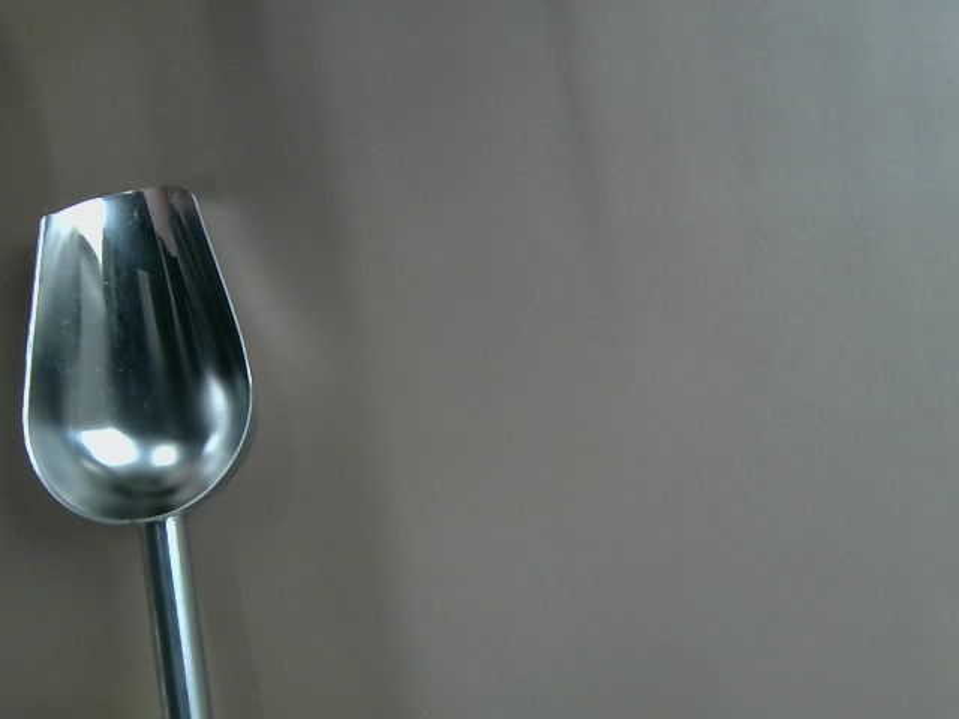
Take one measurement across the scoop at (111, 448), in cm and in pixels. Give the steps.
Actual size: about 8.7 cm
Opposite edges: (25, 444), (239, 456)
Size in the image = sqrt((239 - 25)^2 + (456 - 444)^2) = 214 px
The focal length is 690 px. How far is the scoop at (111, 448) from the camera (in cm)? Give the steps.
Depth = focal length * actual size / size in the image = 690 * 8.7 / 214 = 28.1 cm
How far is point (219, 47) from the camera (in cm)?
31.7
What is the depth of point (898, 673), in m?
0.337
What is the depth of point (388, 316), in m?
0.326
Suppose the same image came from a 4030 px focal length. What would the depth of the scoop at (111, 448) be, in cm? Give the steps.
Depth = focal length * actual size / size in the image = 4030 * 8.7 / 214 = 163.8 cm
